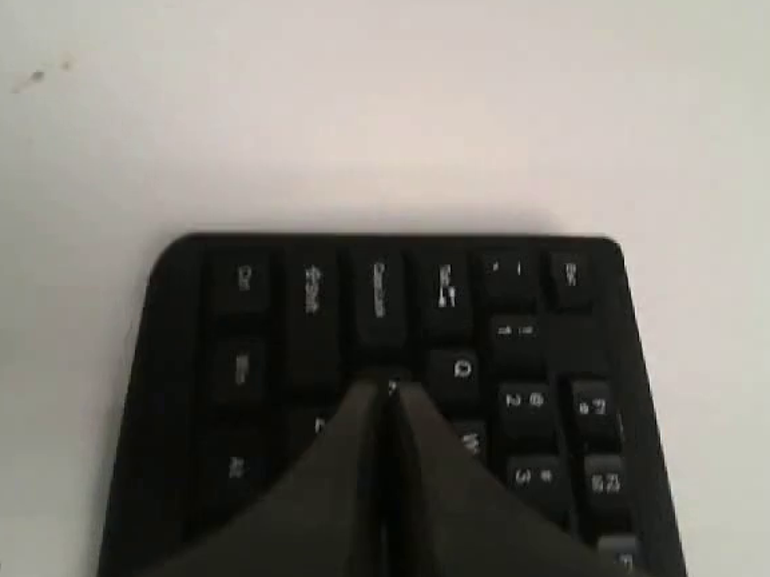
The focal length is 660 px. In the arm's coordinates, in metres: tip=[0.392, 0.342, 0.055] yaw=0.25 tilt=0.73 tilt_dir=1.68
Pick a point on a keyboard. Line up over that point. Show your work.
Keyboard: pixel (514, 327)
Going straight down, the gripper lands at: (347, 487)
Offset right in the image ≈ 0.043 m
Offset up in the image ≈ 0.042 m
Image right, in the arm's axes = (cos(yaw), sin(yaw)) = (cos(0.25), sin(0.25)) = (0.969, 0.247)
Image up, in the arm's axes = (-sin(yaw), cos(yaw)) = (-0.247, 0.969)
Move = offset right · image right + offset up · image up = 0.043 · (0.969, 0.247) + 0.042 · (-0.247, 0.969) = (0.031, 0.051) m
Goal = tip + move = (0.392, 0.342) + (0.031, 0.051) = (0.423, 0.393) m
Distance to move = √(0.031² + 0.051²) = 0.060 m
Lined up before the move (within 0.02 m)? 0.060 ≥ 0.02, so no
